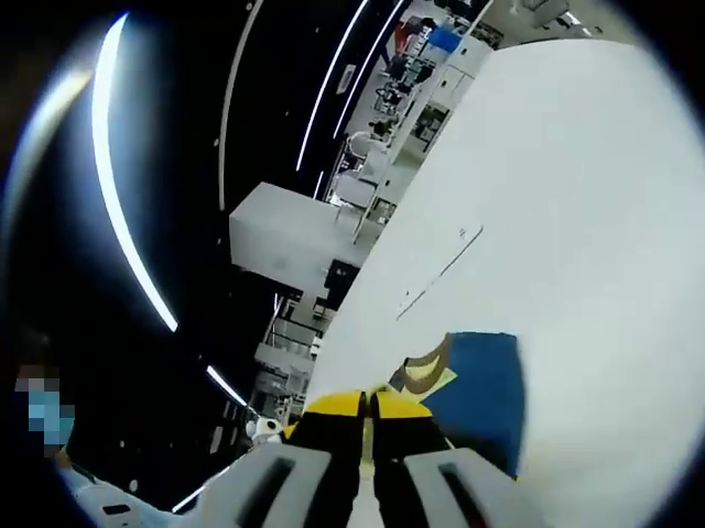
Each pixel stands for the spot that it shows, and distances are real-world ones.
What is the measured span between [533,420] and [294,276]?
3459 millimetres

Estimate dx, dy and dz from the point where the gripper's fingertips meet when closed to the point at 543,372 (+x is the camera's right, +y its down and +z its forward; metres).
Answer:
(0.143, 0.023, 0.018)

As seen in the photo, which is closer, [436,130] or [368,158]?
[368,158]

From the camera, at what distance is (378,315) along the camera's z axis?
69.1cm

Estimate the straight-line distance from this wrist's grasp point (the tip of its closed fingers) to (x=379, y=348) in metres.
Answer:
0.463

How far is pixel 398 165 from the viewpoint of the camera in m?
2.080

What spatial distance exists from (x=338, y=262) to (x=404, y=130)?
180.4cm

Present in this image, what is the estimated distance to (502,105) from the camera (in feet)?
1.052

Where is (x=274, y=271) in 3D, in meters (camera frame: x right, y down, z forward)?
(-1.382, -0.172, 3.362)

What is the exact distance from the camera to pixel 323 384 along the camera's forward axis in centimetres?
118.2

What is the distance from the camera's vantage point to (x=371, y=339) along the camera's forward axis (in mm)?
664

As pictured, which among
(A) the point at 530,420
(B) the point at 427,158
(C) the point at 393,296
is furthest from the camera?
(B) the point at 427,158

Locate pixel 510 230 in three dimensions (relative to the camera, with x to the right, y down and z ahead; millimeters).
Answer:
(189, -68, 254)

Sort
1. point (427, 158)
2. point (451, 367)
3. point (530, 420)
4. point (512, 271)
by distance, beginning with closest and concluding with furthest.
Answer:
point (530, 420) < point (512, 271) < point (451, 367) < point (427, 158)

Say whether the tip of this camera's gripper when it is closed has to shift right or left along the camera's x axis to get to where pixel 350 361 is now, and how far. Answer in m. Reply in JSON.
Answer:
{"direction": "left", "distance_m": 0.063}

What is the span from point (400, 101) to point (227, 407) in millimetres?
8940

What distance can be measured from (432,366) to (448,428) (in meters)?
0.105

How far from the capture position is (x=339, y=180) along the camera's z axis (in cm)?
232.7

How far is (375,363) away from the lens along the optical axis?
55.8 cm

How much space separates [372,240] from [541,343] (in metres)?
3.052

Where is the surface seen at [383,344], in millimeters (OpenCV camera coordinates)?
(46, 153, 552)

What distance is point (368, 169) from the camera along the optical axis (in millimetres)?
2173

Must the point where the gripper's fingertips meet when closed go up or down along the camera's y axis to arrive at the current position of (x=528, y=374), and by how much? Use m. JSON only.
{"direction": "down", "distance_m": 0.029}

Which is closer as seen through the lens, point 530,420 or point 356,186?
point 530,420

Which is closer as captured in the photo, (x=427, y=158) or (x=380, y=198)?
(x=427, y=158)

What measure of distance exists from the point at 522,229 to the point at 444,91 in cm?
200.9

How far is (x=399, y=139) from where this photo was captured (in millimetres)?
2238
